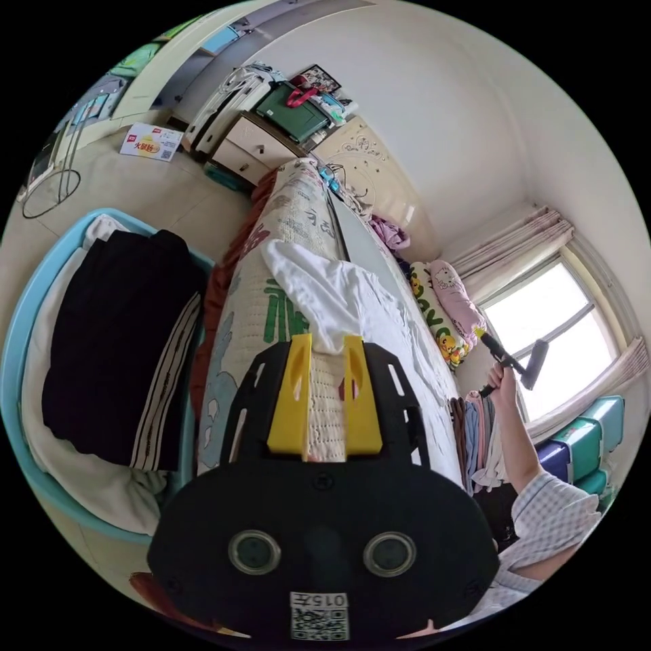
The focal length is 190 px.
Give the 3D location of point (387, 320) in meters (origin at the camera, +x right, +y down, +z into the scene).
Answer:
(0.150, -0.028, 0.474)

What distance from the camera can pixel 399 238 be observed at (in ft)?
6.23

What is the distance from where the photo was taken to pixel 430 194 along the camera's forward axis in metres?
1.78

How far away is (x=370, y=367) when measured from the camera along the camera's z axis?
0.09 m

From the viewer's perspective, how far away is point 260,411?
2.79 inches

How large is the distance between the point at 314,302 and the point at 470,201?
297.6cm

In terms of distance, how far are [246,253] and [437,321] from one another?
1626mm

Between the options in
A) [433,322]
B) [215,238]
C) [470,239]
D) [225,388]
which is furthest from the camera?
[470,239]

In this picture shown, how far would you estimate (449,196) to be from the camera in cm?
177.6

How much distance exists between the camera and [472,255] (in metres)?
1.98

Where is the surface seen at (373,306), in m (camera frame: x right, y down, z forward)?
(0.105, -0.058, 0.441)

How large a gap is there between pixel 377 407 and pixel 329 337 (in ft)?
0.62

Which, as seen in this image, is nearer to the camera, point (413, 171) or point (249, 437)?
point (249, 437)

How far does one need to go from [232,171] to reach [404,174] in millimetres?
1735

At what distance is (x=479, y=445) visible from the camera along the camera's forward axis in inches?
21.94

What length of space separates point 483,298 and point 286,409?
2.70 metres

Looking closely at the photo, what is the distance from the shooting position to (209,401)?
0.568 ft

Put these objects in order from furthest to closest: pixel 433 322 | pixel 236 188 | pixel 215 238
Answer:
pixel 433 322
pixel 236 188
pixel 215 238

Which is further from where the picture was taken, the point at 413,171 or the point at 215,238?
the point at 413,171

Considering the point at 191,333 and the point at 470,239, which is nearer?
the point at 191,333

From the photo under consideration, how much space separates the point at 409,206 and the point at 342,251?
81.94 inches

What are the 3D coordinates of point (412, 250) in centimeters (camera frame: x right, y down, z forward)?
(113.6, -109.6, 230.2)

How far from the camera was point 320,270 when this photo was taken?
363 millimetres
